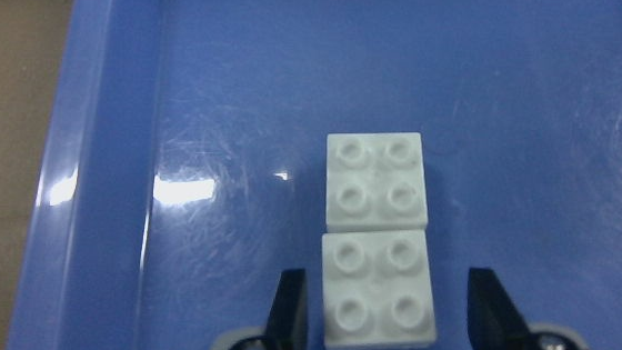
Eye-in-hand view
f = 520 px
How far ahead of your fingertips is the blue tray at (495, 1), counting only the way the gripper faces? 82 mm
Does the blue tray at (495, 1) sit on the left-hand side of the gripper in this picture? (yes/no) no
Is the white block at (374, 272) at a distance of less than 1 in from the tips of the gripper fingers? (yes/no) yes
